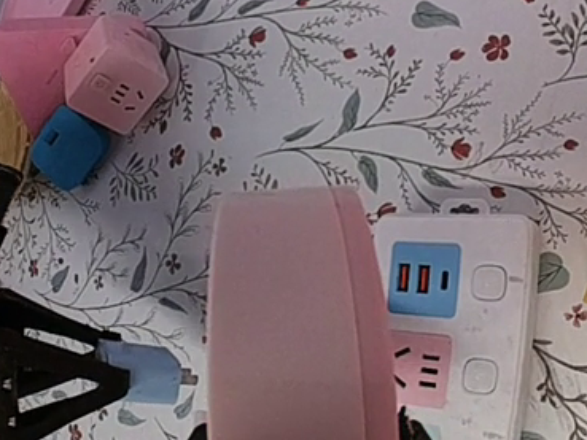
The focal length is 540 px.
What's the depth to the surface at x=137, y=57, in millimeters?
It's 372 mm away.

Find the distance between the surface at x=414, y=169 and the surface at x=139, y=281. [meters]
I get 0.221 m.

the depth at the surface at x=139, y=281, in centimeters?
39.3 cm.

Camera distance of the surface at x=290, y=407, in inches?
About 3.0 in.

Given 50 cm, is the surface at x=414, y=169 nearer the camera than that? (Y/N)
Y

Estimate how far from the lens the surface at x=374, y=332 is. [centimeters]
8.0 cm from the camera.

